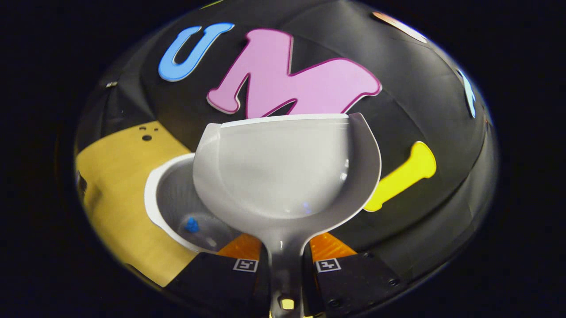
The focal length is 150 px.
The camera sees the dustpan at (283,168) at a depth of 6.2 inches.
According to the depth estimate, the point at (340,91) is 9.9 inches from the camera.
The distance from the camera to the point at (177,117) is 16.2 inches.
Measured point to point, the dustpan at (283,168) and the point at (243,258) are 4.4 inches apart.
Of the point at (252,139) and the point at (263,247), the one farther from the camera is the point at (252,139).
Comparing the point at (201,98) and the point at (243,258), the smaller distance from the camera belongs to the point at (243,258).
